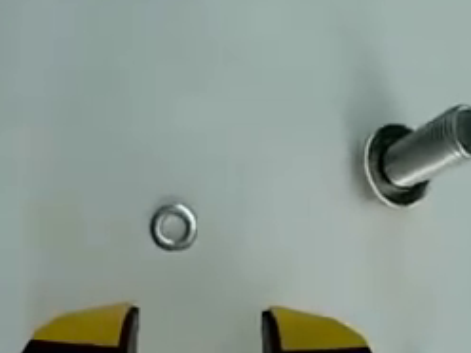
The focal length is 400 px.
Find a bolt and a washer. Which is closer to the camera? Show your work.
Bolt: at (428, 152), depth ≈ 12.0 cm
Washer: at (175, 228), depth ≈ 16.0 cm
Compare the depths: 12.0 < 16.0
Closer: bolt
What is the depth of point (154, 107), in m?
0.175
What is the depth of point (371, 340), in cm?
14.4
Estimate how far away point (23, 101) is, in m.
0.177
